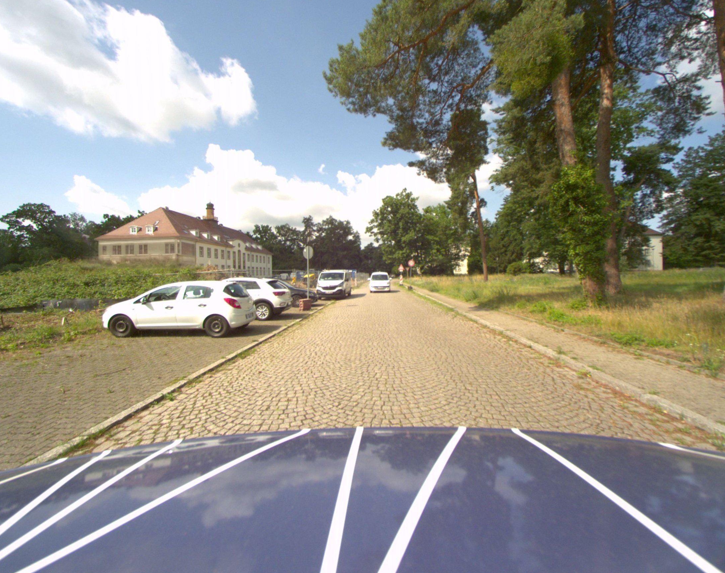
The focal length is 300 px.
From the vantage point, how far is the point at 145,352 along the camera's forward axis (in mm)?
7077

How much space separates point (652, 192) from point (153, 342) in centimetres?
5798

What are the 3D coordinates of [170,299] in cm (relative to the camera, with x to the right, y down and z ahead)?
(-589, 38, 928)

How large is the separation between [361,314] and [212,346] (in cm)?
640

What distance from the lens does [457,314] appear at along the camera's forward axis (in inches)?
485

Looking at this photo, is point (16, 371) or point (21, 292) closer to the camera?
point (16, 371)

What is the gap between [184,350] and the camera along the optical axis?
7.26 m

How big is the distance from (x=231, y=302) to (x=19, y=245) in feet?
319

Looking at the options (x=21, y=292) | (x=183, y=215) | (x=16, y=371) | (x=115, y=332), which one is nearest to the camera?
(x=16, y=371)

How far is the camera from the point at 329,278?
22.0 meters

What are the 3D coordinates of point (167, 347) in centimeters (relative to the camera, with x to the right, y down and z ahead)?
(-481, 149, 750)

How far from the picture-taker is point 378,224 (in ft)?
195

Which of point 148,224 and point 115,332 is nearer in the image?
point 115,332

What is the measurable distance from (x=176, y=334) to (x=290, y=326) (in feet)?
11.7

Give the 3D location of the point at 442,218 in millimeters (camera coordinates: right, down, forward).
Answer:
(18138, -15281, 67620)

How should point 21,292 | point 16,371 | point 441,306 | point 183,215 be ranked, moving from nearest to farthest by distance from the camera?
1. point 16,371
2. point 441,306
3. point 21,292
4. point 183,215

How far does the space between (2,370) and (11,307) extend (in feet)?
54.3

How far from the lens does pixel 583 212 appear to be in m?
8.80

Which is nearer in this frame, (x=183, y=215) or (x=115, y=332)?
(x=115, y=332)

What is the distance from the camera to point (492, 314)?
38.1ft

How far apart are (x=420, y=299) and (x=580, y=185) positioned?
12254 millimetres

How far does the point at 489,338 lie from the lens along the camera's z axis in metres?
7.79

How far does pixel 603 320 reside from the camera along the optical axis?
7.46m
